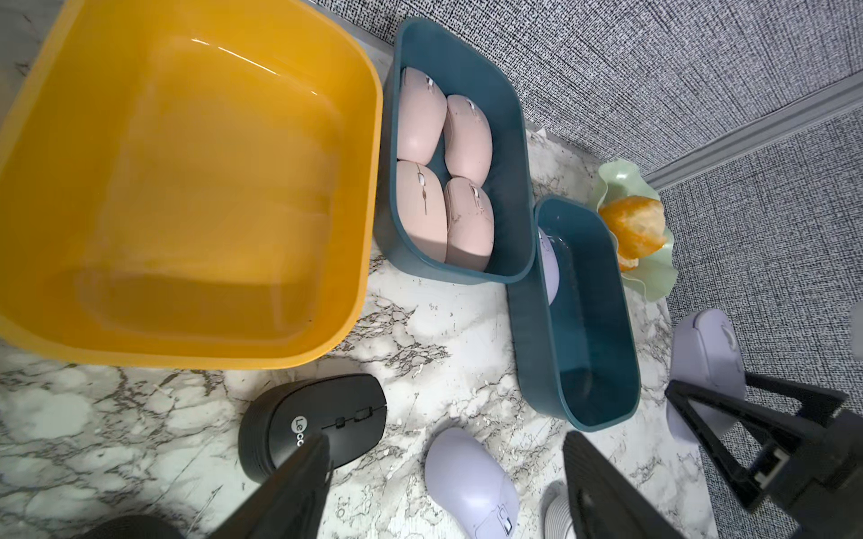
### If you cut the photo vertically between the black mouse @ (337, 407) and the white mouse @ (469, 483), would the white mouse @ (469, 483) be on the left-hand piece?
No.

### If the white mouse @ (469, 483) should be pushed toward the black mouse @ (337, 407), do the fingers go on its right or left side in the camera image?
Right.

